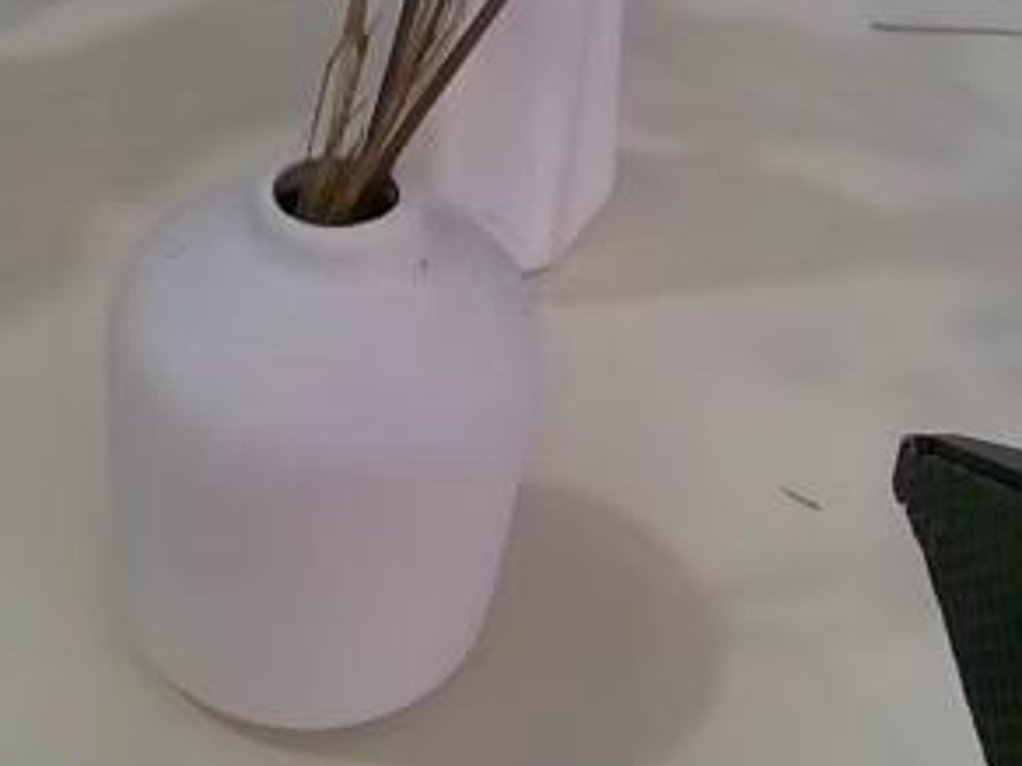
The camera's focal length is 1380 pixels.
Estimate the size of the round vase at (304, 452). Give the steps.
Physical span ≈ 6.8 cm
Endpoints: (110, 452), (526, 452)
Span in the image = 526 - 110 = 416 px
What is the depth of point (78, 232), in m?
0.353
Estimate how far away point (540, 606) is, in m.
0.276
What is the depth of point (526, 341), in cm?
21.9
